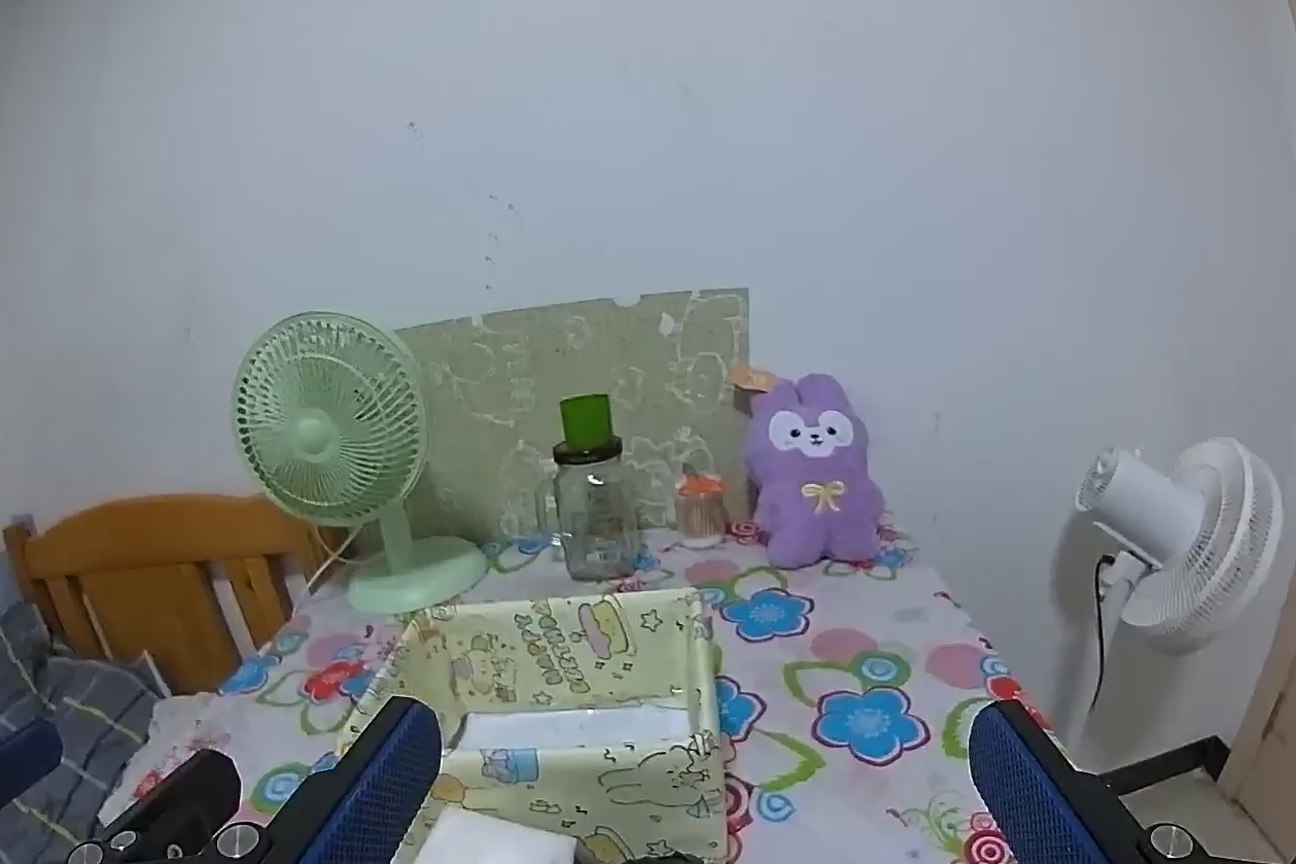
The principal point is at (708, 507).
Give the 3D coordinates of the purple plush bunny relative to the camera origin, in centimetres, with the axis convention x right, y down, z forward.
(10.2, -7.9, 65.0)
